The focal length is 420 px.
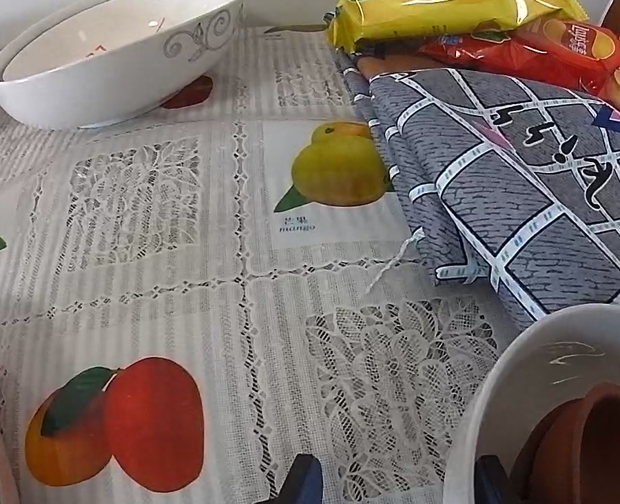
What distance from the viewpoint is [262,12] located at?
38.0cm

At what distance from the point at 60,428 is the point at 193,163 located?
0.490 feet

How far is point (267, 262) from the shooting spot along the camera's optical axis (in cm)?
19.1

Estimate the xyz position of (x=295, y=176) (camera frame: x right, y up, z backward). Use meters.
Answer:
(-0.009, 0.040, -0.226)

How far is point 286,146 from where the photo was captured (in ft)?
0.781

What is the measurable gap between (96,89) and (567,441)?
0.274 m

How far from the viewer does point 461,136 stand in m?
0.176

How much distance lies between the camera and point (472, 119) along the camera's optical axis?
205 mm

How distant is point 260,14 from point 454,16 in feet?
0.663

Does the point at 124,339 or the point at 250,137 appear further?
the point at 250,137

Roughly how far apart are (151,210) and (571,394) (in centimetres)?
20.7

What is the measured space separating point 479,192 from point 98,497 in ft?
0.621

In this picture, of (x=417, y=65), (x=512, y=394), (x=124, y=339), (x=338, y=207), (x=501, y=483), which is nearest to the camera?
(x=501, y=483)

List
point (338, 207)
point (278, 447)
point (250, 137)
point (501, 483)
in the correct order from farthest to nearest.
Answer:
point (250, 137)
point (338, 207)
point (278, 447)
point (501, 483)

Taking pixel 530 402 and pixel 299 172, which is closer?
pixel 530 402

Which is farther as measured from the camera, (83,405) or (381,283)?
(381,283)

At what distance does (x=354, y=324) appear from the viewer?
172mm

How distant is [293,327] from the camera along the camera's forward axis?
17.1 centimetres

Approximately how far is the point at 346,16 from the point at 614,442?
1.019ft

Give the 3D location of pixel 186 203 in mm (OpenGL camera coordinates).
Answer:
(-64, 27, -214)

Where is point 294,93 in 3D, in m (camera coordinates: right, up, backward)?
(-0.015, 0.112, -0.285)

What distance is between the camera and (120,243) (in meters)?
0.199

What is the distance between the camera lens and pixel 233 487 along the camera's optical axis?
131mm
